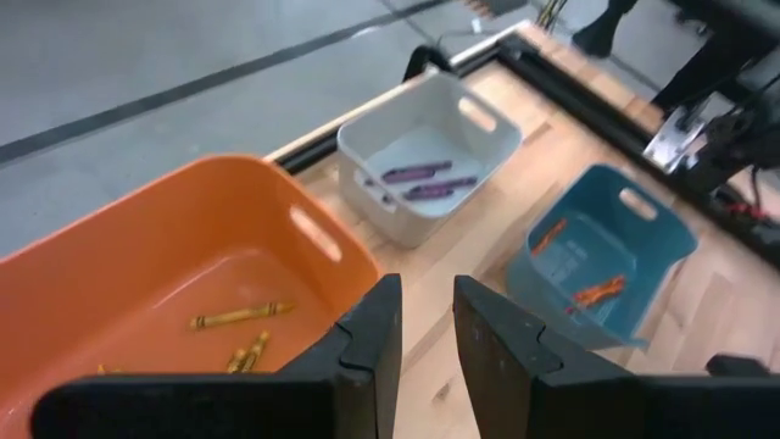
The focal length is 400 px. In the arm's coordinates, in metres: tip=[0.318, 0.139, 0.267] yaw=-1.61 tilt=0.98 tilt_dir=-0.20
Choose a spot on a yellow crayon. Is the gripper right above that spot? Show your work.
Yellow crayon: at (274, 309)
Where the gripper would land: (332, 430)
Offset right in the image ≈ -0.062 m
Offset up in the image ≈ 0.098 m
Image right, in the arm's axes = (cos(yaw), sin(yaw)) = (cos(-1.61), sin(-1.61)) = (-0.039, -0.999)
Image up, in the arm's axes = (-sin(yaw), cos(yaw)) = (0.999, -0.039)
Move = offset right × image right + offset up × image up = -0.062 × (-0.039, -0.999) + 0.098 × (0.999, -0.039) = (0.100, 0.058) m
Goal = tip + move = (0.318, 0.139) + (0.100, 0.058) = (0.418, 0.197) m
Distance to move = √(0.100² + 0.058²) = 0.116 m
Lined up (within 0.02 m)? 0.116 ≥ 0.02, so no
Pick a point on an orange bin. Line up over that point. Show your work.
Orange bin: at (217, 243)
Where the gripper would land: (332, 430)
Offset right in the image ≈ -0.122 m
Offset up in the image ≈ 0.147 m
Image right, in the arm's axes = (cos(yaw), sin(yaw)) = (cos(-1.61), sin(-1.61)) = (-0.039, -0.999)
Image up, in the arm's axes = (-sin(yaw), cos(yaw)) = (0.999, -0.039)
Move = offset right × image right + offset up × image up = -0.122 × (-0.039, -0.999) + 0.147 × (0.999, -0.039) = (0.152, 0.116) m
Goal = tip + move = (0.318, 0.139) + (0.152, 0.116) = (0.470, 0.255) m
Distance to move = √(0.152² + 0.116²) = 0.191 m
Lined up already (within 0.02 m)? 0.191 ≥ 0.02, so no
